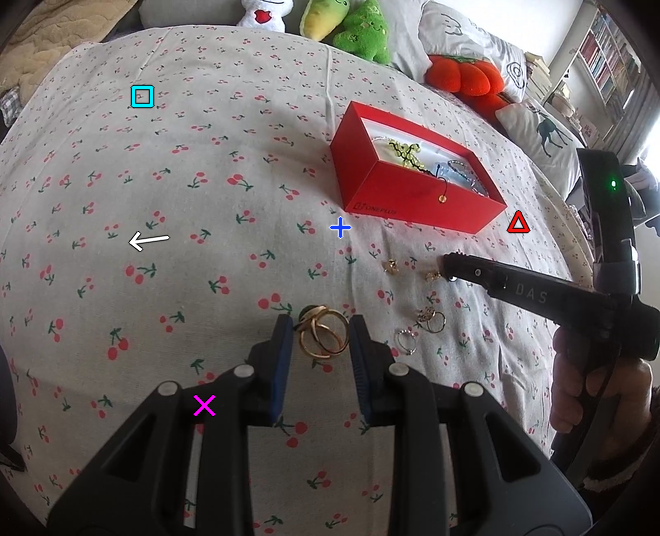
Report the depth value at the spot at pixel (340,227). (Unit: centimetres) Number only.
18.2
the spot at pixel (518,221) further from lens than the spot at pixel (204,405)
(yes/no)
Yes
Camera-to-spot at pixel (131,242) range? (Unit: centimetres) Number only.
12.1
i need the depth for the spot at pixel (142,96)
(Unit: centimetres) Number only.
19.6
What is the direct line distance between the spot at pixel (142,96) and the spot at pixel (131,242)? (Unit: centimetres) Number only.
21.8
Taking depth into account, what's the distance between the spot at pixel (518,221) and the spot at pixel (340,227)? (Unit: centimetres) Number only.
35.8
